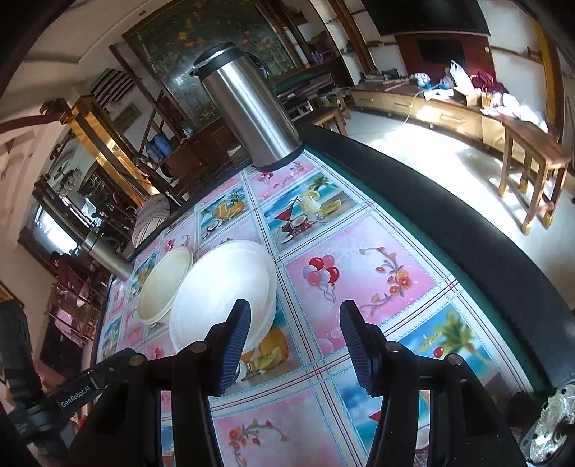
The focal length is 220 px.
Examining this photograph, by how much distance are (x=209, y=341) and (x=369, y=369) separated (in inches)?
2.49

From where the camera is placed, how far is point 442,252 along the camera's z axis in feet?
0.613

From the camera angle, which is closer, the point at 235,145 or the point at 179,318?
the point at 179,318

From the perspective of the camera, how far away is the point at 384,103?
1.805m

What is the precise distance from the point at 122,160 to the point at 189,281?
3.353 meters

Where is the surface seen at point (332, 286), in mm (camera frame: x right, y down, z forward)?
(41, 41, 227)

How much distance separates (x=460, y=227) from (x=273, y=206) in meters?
0.286

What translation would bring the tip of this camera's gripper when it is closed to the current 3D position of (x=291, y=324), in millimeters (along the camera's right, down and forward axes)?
(-3, 44, 92)

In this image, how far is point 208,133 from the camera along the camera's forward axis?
103.33 inches

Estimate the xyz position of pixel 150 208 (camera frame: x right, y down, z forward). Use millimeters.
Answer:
(-1190, -320, 1542)

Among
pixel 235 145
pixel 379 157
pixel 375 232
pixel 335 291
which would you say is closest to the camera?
pixel 335 291

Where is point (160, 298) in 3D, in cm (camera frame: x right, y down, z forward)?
(-23.9, 9.2, 33.9)

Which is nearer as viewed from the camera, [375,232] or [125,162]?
[375,232]

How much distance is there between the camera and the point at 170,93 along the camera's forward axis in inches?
83.98

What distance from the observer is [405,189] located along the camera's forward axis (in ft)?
0.845

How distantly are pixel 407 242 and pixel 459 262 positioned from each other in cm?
6.2

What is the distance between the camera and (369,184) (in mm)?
296

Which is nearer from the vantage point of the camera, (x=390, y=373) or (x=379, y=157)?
(x=390, y=373)

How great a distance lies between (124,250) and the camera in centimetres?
363.9

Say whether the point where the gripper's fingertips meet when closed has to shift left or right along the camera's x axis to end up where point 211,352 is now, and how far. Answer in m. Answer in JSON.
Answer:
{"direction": "left", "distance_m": 0.032}

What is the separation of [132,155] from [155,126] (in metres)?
0.540

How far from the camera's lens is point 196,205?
1.784 ft

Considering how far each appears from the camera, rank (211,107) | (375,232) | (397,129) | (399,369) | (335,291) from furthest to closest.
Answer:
(211,107) > (397,129) > (375,232) > (335,291) > (399,369)

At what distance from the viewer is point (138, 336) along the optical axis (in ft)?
1.081

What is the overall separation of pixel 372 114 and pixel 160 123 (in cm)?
298.4

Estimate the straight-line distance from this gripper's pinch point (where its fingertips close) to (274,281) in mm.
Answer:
71

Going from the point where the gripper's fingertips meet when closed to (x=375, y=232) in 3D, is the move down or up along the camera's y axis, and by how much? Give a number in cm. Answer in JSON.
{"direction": "up", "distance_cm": 5.4}
